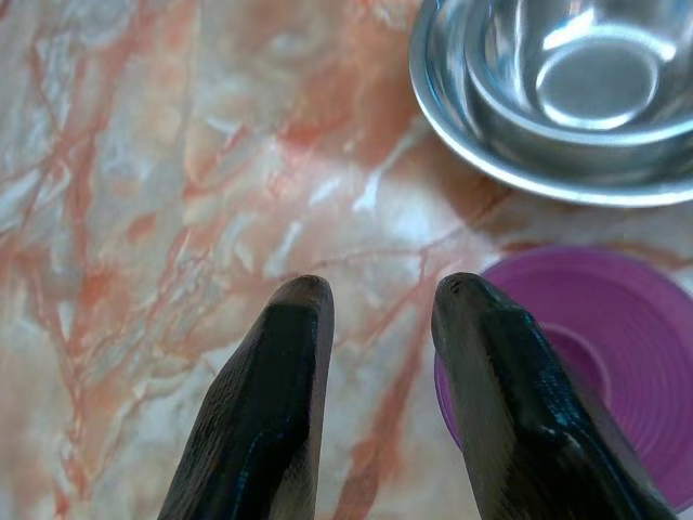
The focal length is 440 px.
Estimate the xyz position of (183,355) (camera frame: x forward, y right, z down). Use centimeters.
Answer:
(26.6, -10.4, 5.8)

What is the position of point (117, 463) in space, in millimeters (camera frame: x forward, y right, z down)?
(260, -142, 122)

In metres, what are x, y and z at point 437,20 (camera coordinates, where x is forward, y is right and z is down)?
(0.218, 0.042, -0.120)

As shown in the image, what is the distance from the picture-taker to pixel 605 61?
209 millimetres

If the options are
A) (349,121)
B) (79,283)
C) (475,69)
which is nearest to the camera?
(475,69)

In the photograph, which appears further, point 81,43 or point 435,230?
point 81,43

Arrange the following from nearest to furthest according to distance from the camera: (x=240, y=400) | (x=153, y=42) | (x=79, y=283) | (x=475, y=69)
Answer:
(x=240, y=400) < (x=475, y=69) < (x=79, y=283) < (x=153, y=42)

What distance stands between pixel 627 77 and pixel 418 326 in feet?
0.503

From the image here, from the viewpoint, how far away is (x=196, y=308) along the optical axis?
0.895ft

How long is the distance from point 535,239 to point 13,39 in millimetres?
580

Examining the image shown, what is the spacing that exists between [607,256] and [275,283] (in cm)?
17.3

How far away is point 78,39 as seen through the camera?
42.6 cm

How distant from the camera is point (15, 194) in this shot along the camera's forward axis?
385 millimetres

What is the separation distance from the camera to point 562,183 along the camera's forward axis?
6.98 inches

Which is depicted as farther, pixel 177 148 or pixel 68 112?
pixel 68 112

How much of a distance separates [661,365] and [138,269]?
0.304 m

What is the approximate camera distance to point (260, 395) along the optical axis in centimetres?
6.1

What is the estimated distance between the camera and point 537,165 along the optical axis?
0.186 metres

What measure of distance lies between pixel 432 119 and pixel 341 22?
0.485 feet

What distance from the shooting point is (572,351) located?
0.635 ft

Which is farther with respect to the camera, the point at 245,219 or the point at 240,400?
the point at 245,219

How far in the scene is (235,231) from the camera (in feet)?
0.917

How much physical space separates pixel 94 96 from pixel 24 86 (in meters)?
0.119
